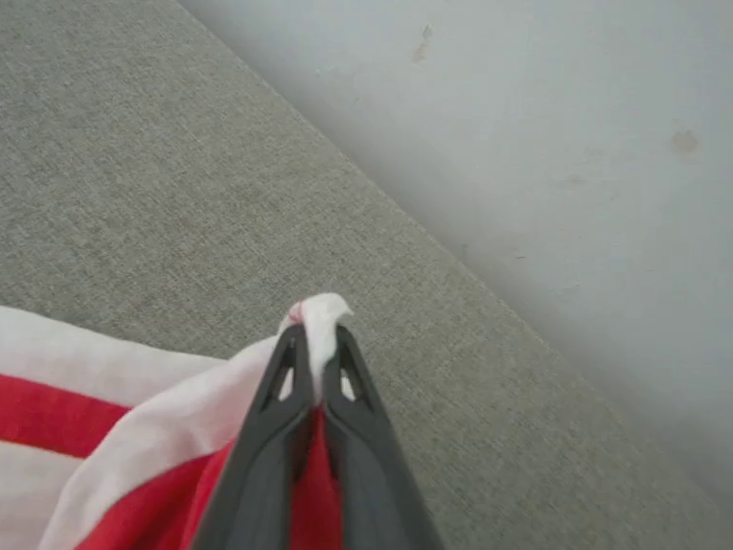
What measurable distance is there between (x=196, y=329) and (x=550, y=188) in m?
0.182

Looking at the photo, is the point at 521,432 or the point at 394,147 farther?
the point at 394,147

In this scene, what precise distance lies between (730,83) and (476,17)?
0.322ft

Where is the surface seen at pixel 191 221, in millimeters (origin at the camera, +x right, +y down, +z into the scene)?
(-62, -19, 162)

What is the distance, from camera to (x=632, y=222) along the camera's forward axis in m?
0.227

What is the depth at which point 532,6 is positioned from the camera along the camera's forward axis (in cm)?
19.5

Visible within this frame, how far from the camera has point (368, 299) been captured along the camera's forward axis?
0.177 meters

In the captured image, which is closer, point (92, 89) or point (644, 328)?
point (92, 89)

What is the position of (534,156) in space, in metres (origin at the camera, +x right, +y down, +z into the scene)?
(0.079, -0.057, 0.235)

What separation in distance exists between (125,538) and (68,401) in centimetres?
3.8

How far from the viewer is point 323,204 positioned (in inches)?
7.52

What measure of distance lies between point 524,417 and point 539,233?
0.376 feet

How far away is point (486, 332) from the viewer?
194 millimetres

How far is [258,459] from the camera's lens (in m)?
0.066

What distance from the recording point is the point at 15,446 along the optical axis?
0.108 meters

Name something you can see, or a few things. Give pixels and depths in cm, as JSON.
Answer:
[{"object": "pale wall", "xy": [615, 126], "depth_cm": 20.6}]

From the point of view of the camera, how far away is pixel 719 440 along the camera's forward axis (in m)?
0.274
